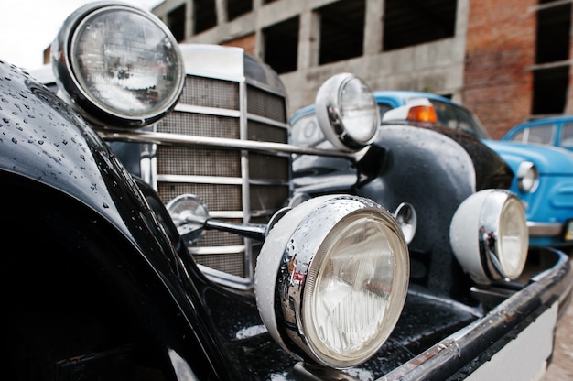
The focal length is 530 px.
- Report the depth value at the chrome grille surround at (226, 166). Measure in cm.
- The depth is 128.6 cm.
